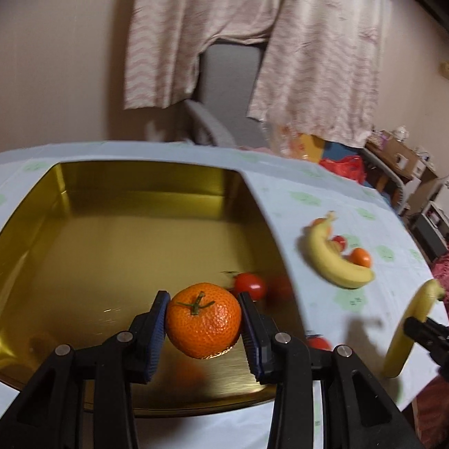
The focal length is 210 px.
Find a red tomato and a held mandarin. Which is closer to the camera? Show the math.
Red tomato: at (250, 285), depth ≈ 19.2 cm
Held mandarin: at (204, 319), depth ≈ 9.2 cm
Comparison: 9.2 < 19.2
Closer: held mandarin
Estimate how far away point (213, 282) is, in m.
0.214
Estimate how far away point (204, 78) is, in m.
0.741
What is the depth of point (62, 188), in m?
0.265
